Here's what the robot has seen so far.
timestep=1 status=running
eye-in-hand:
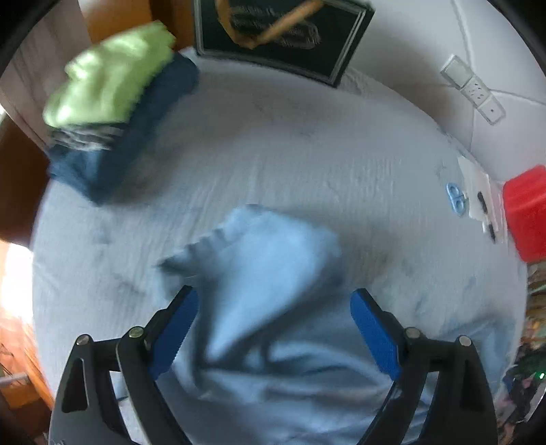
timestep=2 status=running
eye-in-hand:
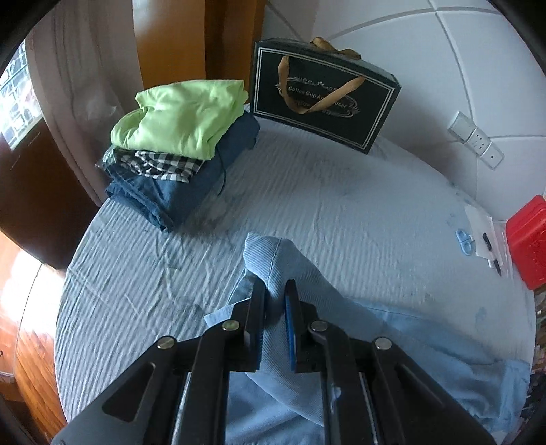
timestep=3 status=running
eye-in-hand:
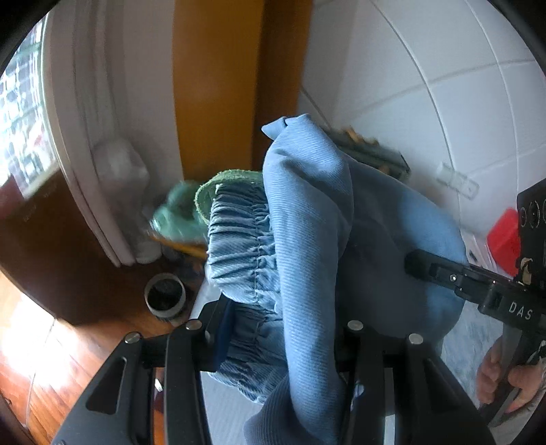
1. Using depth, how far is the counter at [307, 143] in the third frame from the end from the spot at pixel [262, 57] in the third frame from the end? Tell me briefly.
That's roughly 19.7 cm.
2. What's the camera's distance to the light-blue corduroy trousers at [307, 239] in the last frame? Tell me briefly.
It's 8.7 cm away.
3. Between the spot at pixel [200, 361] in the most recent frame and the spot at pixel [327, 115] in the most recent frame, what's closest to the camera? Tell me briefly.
the spot at pixel [200, 361] in the most recent frame
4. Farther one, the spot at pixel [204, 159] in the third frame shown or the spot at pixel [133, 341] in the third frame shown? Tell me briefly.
The spot at pixel [204, 159] in the third frame shown is deeper.
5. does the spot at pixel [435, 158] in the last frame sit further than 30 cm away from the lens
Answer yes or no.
Yes.
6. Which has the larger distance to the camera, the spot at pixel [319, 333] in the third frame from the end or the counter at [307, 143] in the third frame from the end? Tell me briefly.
The counter at [307, 143] in the third frame from the end, by depth.
